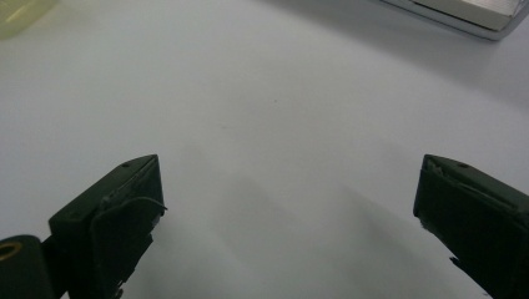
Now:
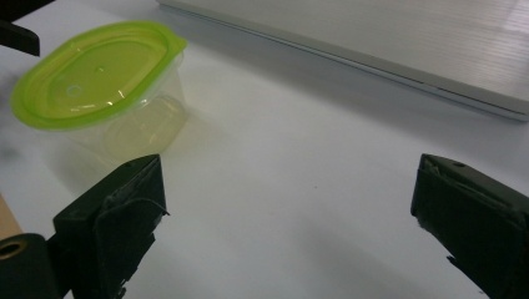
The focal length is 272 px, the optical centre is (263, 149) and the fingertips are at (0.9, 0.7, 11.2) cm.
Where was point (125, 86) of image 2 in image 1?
out of view
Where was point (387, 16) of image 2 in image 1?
out of view
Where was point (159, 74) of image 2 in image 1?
out of view
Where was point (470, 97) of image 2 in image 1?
[445, 13]
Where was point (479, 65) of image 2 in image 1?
out of view
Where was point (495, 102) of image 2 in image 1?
[470, 18]
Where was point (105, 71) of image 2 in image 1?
out of view
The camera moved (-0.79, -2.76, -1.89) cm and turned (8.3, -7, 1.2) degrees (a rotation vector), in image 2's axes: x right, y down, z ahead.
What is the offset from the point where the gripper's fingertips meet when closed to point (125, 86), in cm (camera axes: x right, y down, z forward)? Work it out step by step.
Match in image 1: out of view, so can't triangulate
Depth ~ 16.6 cm
Right of the camera = (x - centre x) * depth / focal length = (125 - 263) * 16.6 / 272 = -8.4 cm
Down from the camera = (y - centre y) * depth / focal length = (86 - 149) * 16.6 / 272 = -3.8 cm
From the fingertips = (right, down, depth) - fingertips = (-8.4, -3.8, 16.6) - (0.9, 0.7, 11.2) = (-9.3, -4.5, 5.4) cm
Between the fingers? no
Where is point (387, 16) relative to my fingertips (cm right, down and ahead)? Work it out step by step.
Match in image 1: out of view, so can't triangulate
Depth ~ 23.2 cm
Right of the camera = (x - centre x) * depth / focal length = (387 - 263) * 23.2 / 272 = 10.6 cm
Down from the camera = (y - centre y) * depth / focal length = (16 - 149) * 23.2 / 272 = -11.3 cm
From the fingertips = (right, down, depth) - fingertips = (10.6, -11.3, 23.2) - (0.9, 0.7, 11.2) = (9.7, -12.0, 12.0) cm
Between the fingers? no
